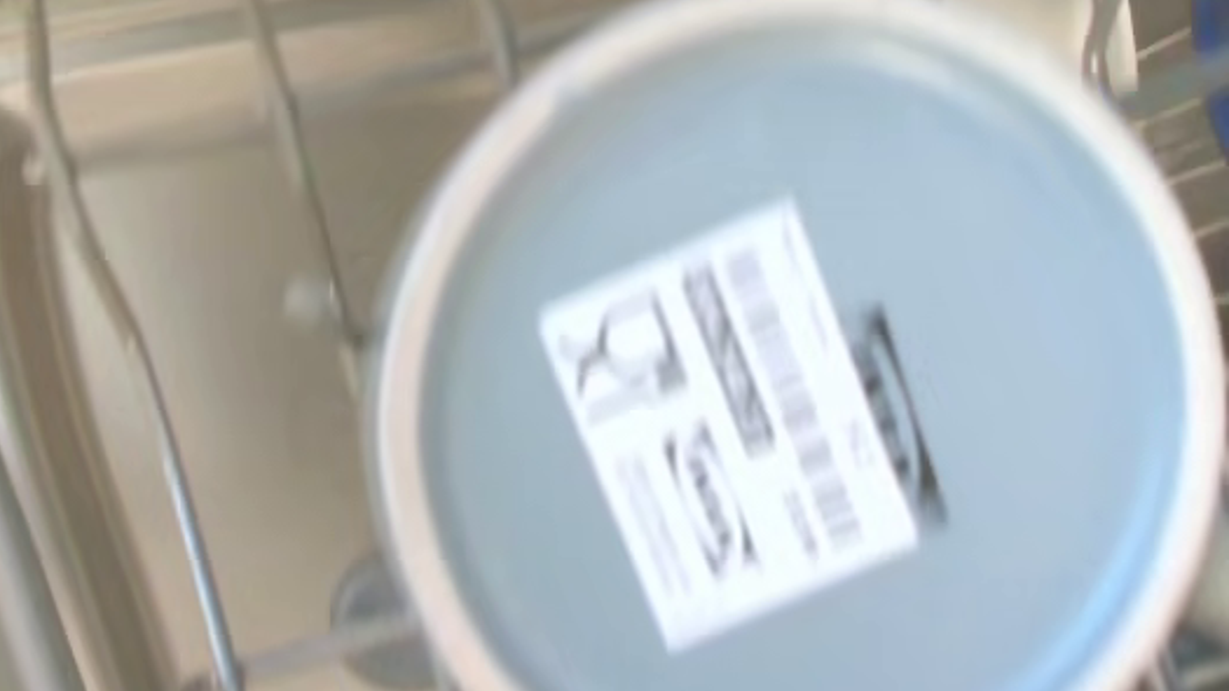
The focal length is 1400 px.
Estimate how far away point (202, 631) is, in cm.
48.6
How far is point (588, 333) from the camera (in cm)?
12.5
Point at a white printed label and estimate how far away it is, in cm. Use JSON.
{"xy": [705, 371], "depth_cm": 12.7}
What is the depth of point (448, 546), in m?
0.125
